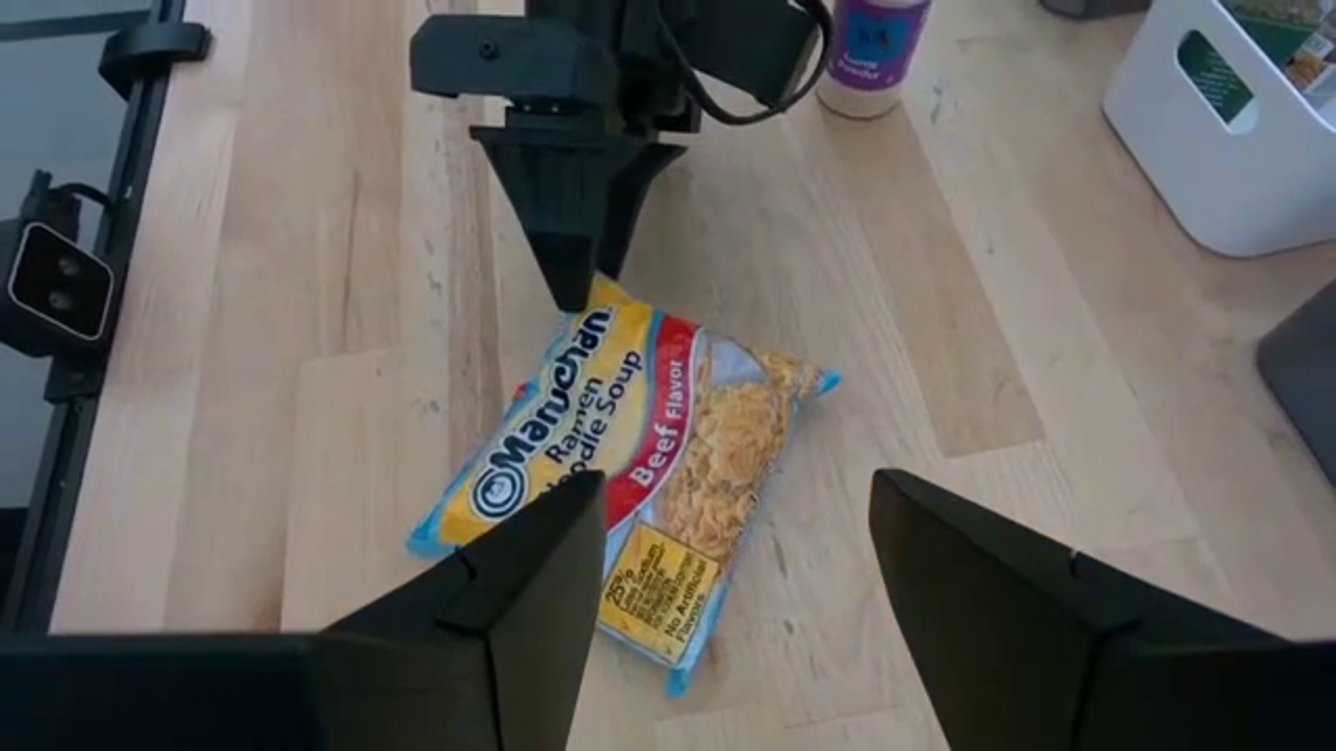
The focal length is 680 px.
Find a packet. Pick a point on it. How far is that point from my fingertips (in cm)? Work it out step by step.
Where the fingertips would meet: at (736, 495), depth ~ 10.9 cm
Packet: at (656, 403), depth ~ 25.8 cm
Forward = object depth - fingertip depth = 25.8 - 10.9 = 14.9 cm
Right of the fingertips ~ -1.6 cm
Down from the fingertips ~ -1.0 cm
Distance = sqrt(forward**2 + right**2 + down**2) = sqrt(14.9**2 + (-1.6)**2 + (-1.0)**2) = 15.0 cm
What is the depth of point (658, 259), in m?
0.335
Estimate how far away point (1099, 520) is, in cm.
27.8
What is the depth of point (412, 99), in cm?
38.5
